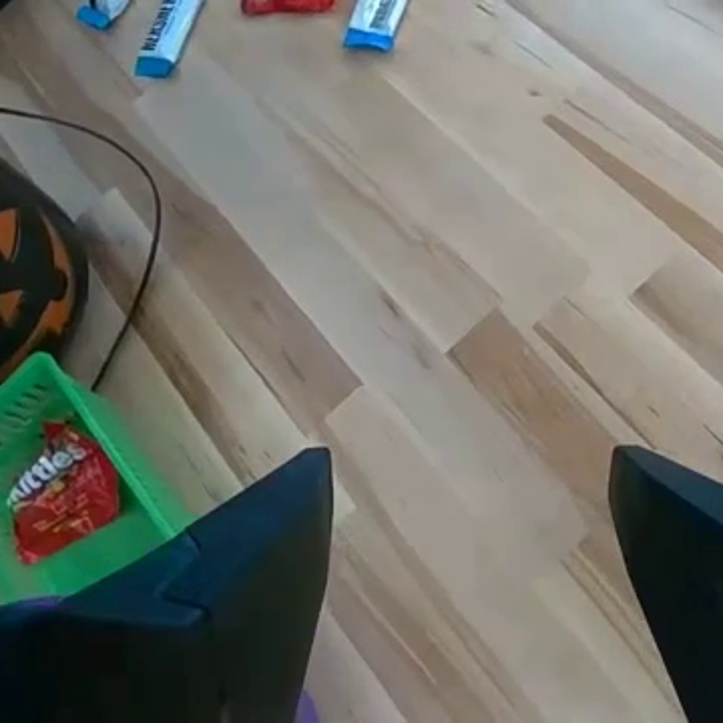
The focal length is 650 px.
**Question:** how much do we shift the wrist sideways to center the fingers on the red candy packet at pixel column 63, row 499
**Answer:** 0.212 metres to the left

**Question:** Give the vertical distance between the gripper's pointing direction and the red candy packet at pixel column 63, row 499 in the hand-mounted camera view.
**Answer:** 0.143 metres down

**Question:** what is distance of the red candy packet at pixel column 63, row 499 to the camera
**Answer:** 0.362 metres

